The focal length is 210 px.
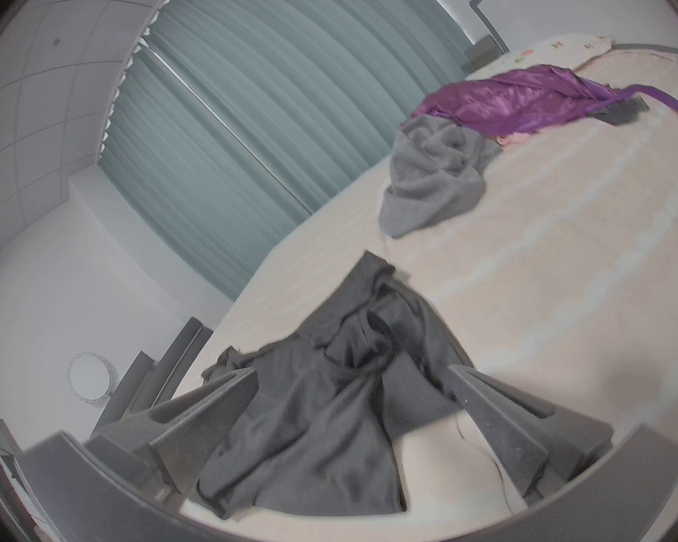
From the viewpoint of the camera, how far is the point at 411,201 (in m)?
0.265

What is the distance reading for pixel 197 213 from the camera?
5.849 feet

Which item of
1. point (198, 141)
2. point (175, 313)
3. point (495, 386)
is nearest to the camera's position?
point (495, 386)

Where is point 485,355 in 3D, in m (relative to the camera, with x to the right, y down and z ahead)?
(0.094, 0.055, 0.112)

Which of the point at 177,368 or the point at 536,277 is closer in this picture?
the point at 536,277

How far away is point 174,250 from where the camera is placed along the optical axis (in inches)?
83.82

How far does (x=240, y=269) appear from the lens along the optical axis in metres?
2.121

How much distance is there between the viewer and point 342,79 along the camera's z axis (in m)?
1.049

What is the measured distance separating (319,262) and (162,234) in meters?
2.564

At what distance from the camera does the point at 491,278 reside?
146 mm

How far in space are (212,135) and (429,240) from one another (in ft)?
6.187

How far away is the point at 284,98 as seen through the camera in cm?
116.0

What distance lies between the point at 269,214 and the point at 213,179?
60.3cm

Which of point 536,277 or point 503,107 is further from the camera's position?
point 503,107

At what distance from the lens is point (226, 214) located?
175.1 centimetres

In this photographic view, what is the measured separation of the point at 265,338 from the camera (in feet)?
1.284

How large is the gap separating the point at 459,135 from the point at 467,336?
27.2 cm

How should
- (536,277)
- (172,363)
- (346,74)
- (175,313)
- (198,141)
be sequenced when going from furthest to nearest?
(175,313) → (172,363) → (198,141) → (346,74) → (536,277)

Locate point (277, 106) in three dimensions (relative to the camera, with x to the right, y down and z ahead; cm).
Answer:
(-43.6, -113.6, 119.3)

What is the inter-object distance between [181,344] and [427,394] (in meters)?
2.516

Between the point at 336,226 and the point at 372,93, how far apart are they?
1.131 m

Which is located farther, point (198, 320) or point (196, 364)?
point (198, 320)

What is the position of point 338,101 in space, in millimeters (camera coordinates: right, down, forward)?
(-11, -1109, 1139)
